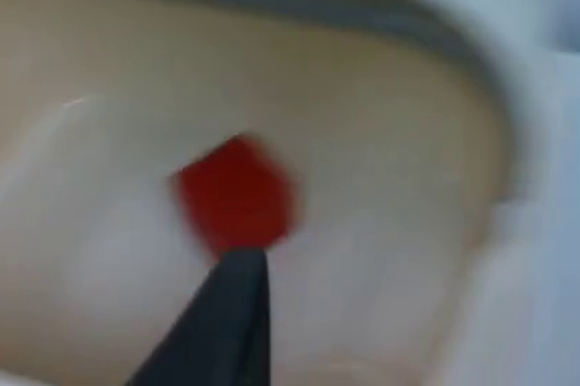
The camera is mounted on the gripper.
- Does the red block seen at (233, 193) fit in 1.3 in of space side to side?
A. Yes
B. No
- B
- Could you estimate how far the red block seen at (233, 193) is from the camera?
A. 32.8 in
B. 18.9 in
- B
